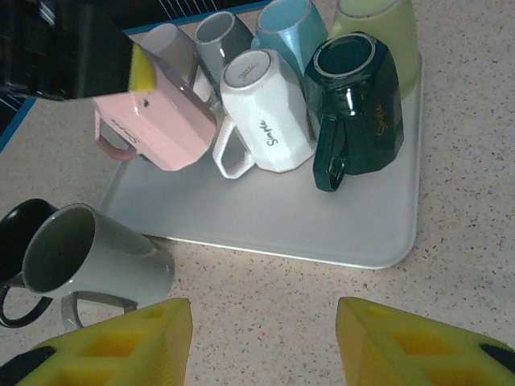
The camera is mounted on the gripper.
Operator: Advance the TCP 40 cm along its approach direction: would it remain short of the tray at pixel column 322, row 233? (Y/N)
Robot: N
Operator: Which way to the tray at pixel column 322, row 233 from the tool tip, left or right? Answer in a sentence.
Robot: To center on the tray at pixel column 322, row 233, the arm must translate right.
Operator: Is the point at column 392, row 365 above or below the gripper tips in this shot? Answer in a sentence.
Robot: In the shot, the point at column 392, row 365 is below the gripper tips.
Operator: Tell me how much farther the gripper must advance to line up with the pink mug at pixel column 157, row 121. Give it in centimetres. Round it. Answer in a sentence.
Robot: The forward offset of the pink mug at pixel column 157, row 121 from the gripper's fingertips along the gripper's axis is 20 cm.
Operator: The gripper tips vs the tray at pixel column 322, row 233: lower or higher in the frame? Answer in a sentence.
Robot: The gripper tips are lower in the frame.
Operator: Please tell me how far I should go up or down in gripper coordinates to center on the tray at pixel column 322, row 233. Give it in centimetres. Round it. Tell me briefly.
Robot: It's 9 cm down in the gripper's frame.
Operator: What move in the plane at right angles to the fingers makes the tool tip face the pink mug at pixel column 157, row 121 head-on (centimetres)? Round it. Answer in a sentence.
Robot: For a straight-on approach to the pink mug at pixel column 157, row 121, shift the end effector 9 cm left and 1 cm up.
